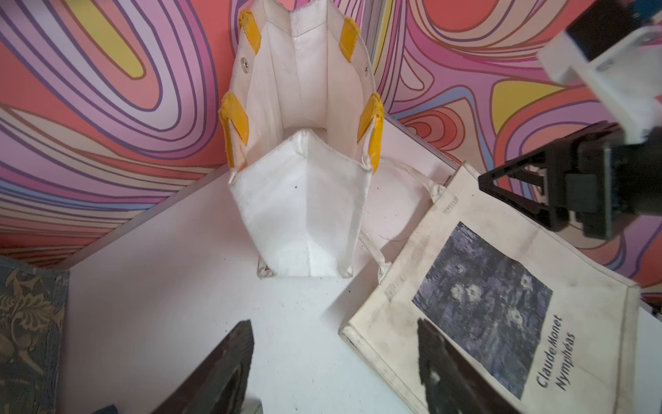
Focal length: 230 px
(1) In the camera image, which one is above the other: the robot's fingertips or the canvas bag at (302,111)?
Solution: The canvas bag at (302,111) appears above the robot's fingertips in the camera image.
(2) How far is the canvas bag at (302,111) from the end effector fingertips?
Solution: I estimate 44.7 cm.
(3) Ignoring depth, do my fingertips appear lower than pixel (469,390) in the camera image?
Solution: No.
